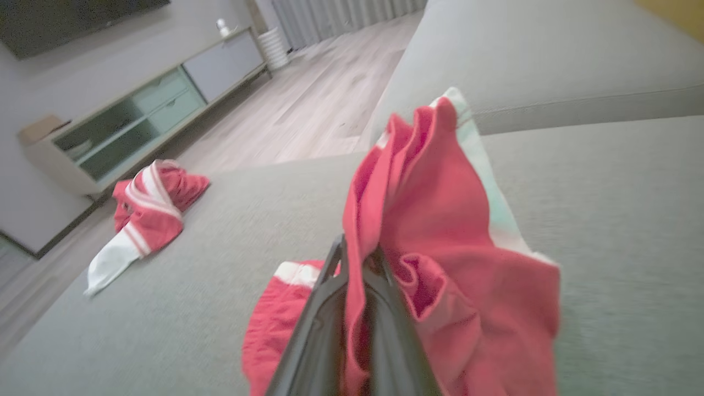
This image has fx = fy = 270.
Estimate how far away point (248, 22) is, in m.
2.842
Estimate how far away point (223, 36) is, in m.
2.382
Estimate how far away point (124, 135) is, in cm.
178.8
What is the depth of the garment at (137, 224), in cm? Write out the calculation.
Physical span ≈ 21.6 cm
Opposite edges: (99, 291), (175, 162)
Span in the image = √((175 − 99)² + (291 − 162)²) = 150 px
Depth = focal length × physical span ÷ span in the image = 270 × 21.6 ÷ 150 = 38.9 cm
